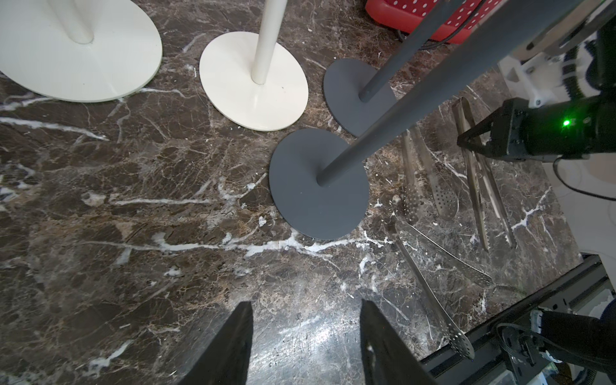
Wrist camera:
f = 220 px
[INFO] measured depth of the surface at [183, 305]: 196 mm.
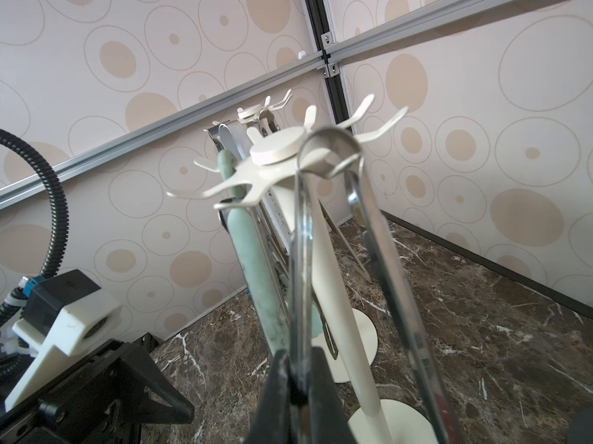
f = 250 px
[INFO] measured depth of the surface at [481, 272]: 479 mm.
